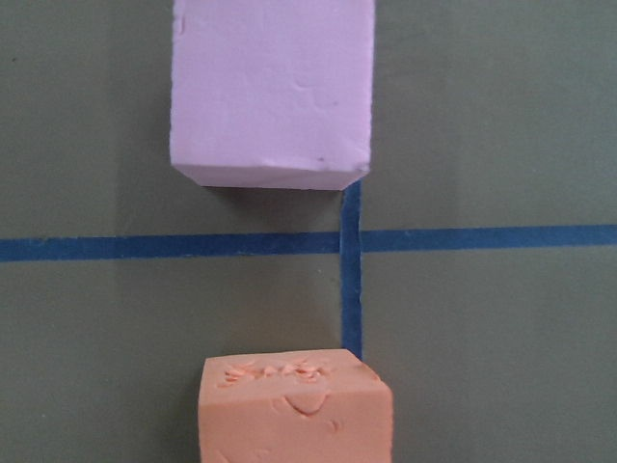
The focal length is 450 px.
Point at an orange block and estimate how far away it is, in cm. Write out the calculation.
Position in the image: (294, 410)
Edge pixels: (198, 406), (392, 406)
Apparent size = 392 − 198 = 194 px
Actual size ≈ 5.9 cm
Depth = focal length × actual size ÷ apparent size = 450 × 5.9 ÷ 194 = 13.7 cm
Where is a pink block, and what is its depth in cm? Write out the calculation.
Position in the image: (272, 92)
Edge pixels: (172, 90), (371, 95)
Apparent size = √((371 − 172)² + (95 − 90)²) = 199 px
Actual size ≈ 6.1 cm
Depth = focal length × actual size ÷ apparent size = 450 × 6.1 ÷ 199 = 13.8 cm
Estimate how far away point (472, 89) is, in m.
0.205
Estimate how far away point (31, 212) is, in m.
0.188
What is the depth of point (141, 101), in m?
0.192
